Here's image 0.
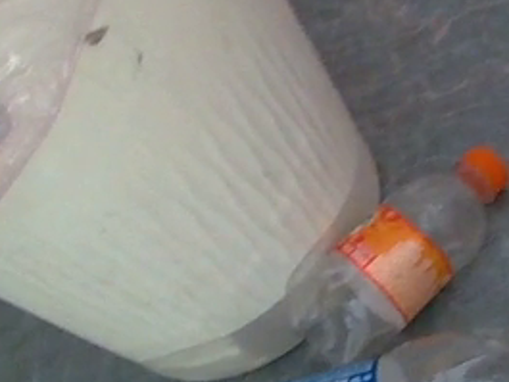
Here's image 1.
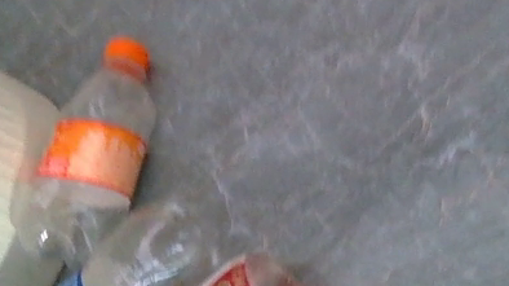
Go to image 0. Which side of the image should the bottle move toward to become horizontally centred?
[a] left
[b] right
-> a
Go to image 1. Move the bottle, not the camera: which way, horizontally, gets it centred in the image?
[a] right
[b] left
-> a
